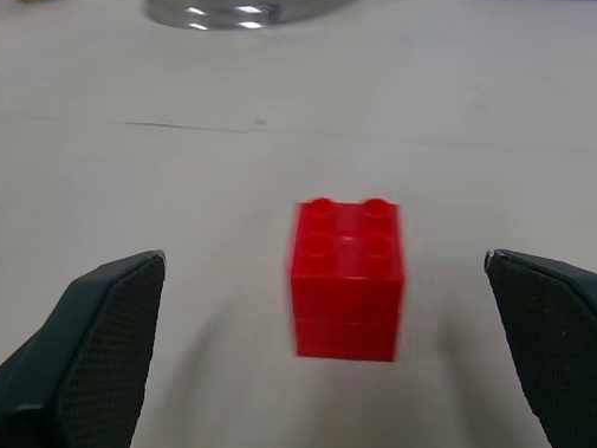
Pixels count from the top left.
Prompt: depth from camera for the surface at column 255, row 130
I need it in metres. Tell me briefly.
Response: It's roughly 0.248 meters from the lens.

Prompt: Could you figure out which of the surface at column 140, row 330 and the surface at column 363, row 350 is farther away? Tell me briefly.
Response: The surface at column 363, row 350 lies farther out.

Prompt: How much distance separates the camera from the surface at column 545, row 339 in metres? Tell me briefly.
Response: It's roughly 0.082 meters from the lens.

Prompt: Measure the surface at column 545, row 339 to the surface at column 255, row 130, straight line. I need it in metres. Tell me briefly.
Response: approx 0.192 meters

Prompt: Give the 3D distance separating the surface at column 154, row 263 and the surface at column 363, row 350. I need it in metres. Tell me briefly.
Response: It's about 0.070 meters.

Prompt: Report the depth value at the surface at column 154, row 263. I need it in metres. Tell me briefly.
Response: It's about 0.093 meters away.

Prompt: How far away from the viewer does the surface at column 157, row 258 sit in metres? Tell me briefly.
Response: 0.094 meters or so.

Prompt: How far does the camera sit from the surface at column 518, row 268 in metres? Tell me briefly.
Response: I'd say 0.091 meters.

